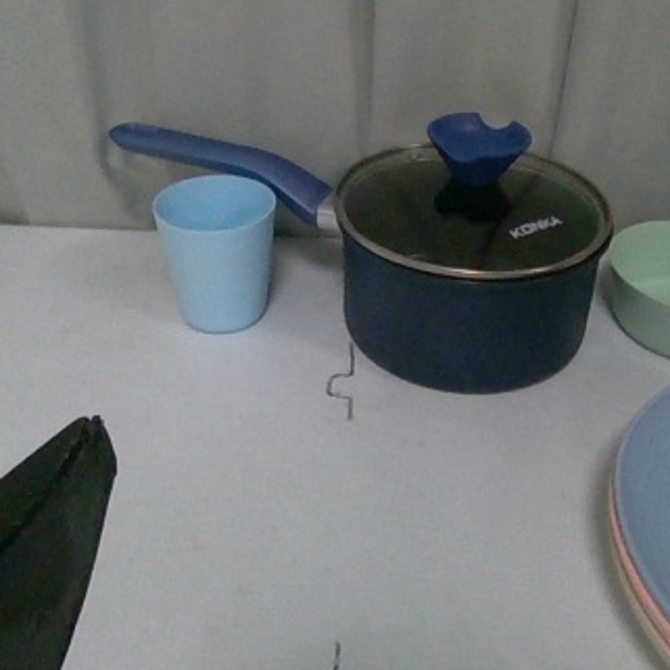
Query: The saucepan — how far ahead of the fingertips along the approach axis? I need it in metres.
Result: 0.315 meters
